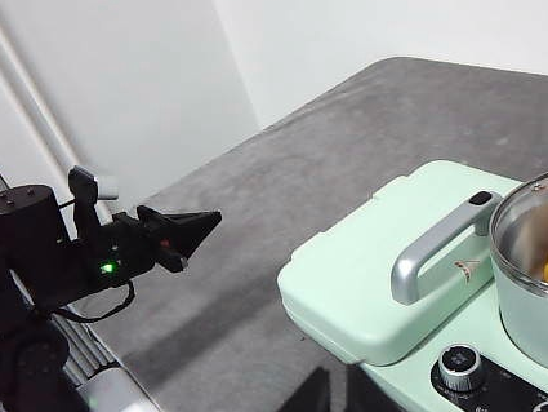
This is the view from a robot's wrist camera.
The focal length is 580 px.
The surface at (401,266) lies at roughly forty-nine centimetres from the camera.
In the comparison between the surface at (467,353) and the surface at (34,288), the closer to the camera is the surface at (467,353).
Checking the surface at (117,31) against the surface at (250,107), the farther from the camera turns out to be the surface at (250,107).
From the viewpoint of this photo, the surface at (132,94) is one hundred sixty-four centimetres away.
